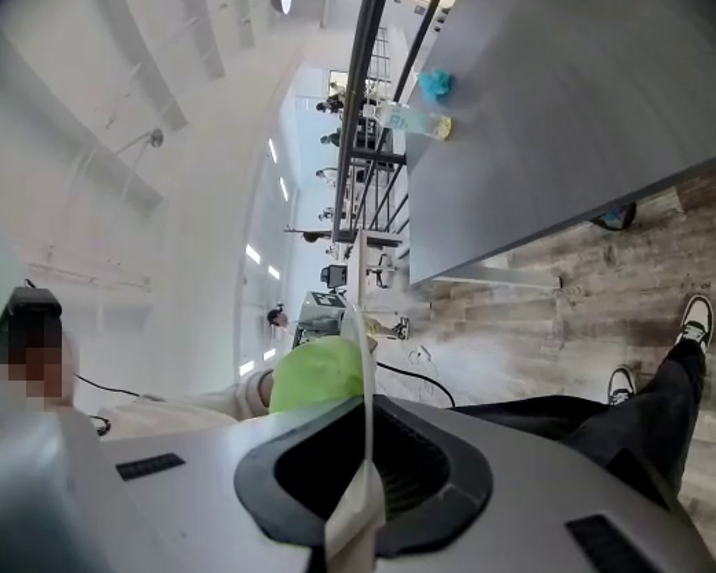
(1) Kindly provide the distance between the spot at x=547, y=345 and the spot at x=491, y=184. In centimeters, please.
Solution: Roughly 81.5 cm
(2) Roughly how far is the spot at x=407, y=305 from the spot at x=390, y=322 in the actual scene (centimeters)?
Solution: Roughly 40.7 cm
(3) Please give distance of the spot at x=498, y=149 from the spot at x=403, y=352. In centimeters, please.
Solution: Roughly 234.2 cm
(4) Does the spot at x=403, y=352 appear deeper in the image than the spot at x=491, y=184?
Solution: Yes
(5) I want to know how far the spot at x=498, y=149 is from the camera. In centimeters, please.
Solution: Roughly 26.2 cm
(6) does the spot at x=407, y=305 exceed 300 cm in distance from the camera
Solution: No
